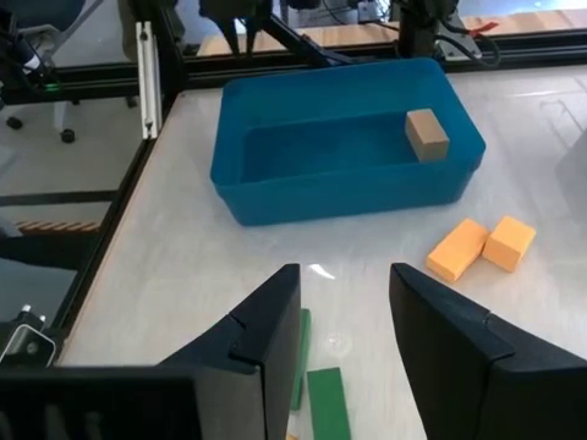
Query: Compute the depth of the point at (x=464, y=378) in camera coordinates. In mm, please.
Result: 66
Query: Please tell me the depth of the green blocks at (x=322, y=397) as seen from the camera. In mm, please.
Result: 276
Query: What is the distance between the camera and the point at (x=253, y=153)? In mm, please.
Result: 484
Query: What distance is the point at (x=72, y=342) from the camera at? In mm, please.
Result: 351
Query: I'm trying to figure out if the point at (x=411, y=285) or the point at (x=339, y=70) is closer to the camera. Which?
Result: point at (x=411, y=285)
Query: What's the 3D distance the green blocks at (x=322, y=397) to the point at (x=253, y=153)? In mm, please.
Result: 298
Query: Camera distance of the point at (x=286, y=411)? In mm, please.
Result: 85
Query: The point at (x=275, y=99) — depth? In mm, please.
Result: 483
